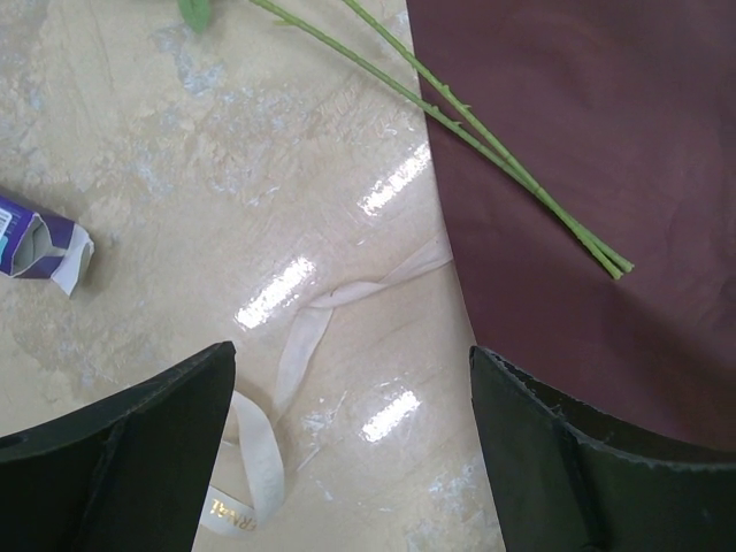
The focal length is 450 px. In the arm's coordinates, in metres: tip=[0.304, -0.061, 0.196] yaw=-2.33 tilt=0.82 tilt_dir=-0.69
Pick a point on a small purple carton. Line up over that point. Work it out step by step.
Small purple carton: pixel (44, 246)
Where the gripper would land: (377, 306)
Gap right in the image ~ -0.226 m
Gap up in the image ~ 0.041 m
Image right, in the arm's axes = (cos(yaw), sin(yaw)) = (cos(-2.33), sin(-2.33)) = (-0.688, -0.725)
Image up, in the arm's axes = (-sin(yaw), cos(yaw)) = (0.725, -0.688)
Move = gap right * image right + gap up * image up = -0.226 * (-0.688, -0.725) + 0.041 * (0.725, -0.688) = (0.185, 0.136) m
New position = tip + move = (0.304, -0.061) + (0.185, 0.136) = (0.489, 0.075) m
Length of the move = sqrt(0.185**2 + 0.136**2) = 0.230 m
Lined up to begin with (within 0.02 m)? 0.230 >= 0.02, so no
